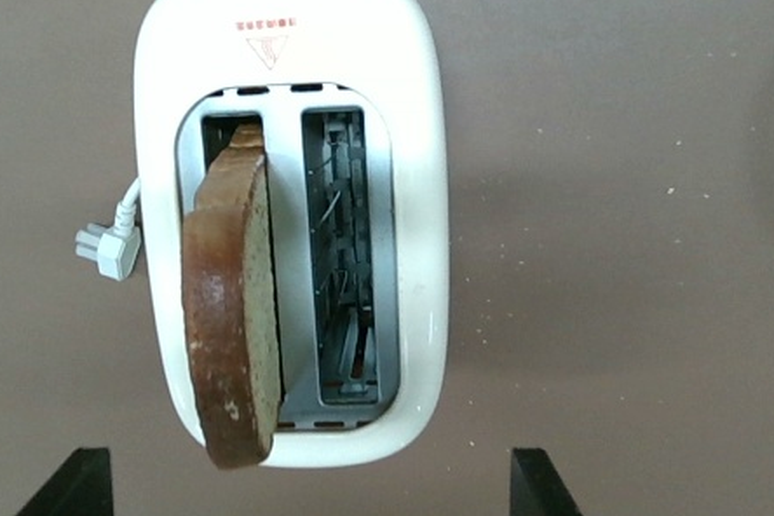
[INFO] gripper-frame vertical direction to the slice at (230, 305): Up
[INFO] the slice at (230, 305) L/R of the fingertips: Left
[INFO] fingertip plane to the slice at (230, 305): 4.8 centimetres
